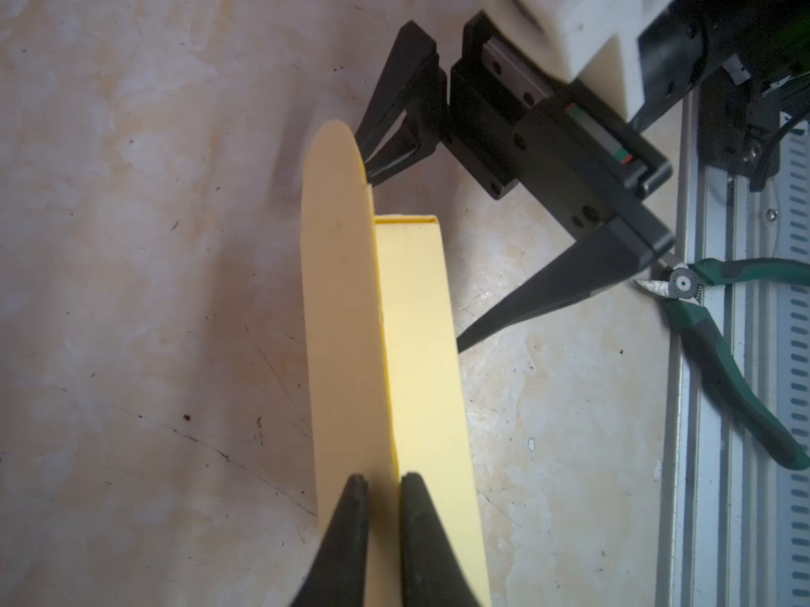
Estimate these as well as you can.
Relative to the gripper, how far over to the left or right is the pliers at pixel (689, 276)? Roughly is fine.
Around 23 cm right.
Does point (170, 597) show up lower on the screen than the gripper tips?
Yes.
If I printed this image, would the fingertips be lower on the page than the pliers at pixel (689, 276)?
Yes.
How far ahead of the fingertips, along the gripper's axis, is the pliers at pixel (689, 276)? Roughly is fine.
17 cm more.
